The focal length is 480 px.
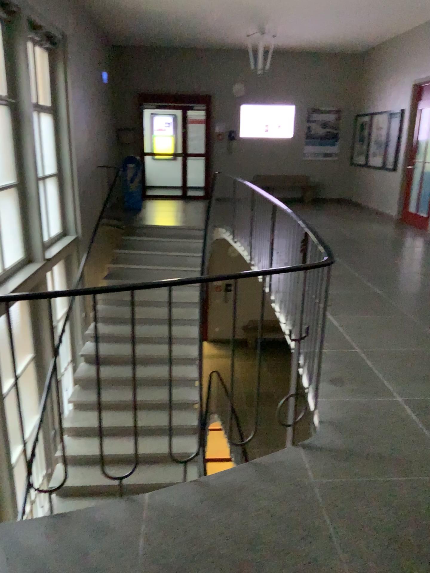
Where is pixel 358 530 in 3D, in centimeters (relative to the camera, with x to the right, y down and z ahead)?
(55, 96, 182)

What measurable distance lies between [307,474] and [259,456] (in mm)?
237

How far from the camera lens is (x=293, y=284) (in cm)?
419

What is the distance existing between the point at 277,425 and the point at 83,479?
0.98m

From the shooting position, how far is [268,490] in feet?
6.63

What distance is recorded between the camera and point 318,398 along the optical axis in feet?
9.02

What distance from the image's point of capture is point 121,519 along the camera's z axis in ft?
6.04

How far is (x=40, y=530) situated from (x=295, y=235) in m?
2.99

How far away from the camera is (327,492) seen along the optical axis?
2.02m

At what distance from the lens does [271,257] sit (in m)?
4.32

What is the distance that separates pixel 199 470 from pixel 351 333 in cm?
199

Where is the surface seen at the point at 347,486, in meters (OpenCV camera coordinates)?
(0.57, 0.89, 2.06)

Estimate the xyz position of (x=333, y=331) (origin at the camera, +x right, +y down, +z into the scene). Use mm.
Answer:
(938, 401, 3742)

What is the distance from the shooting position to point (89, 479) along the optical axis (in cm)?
194

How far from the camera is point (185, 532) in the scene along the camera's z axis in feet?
5.88

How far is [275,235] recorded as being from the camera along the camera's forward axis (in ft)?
14.0
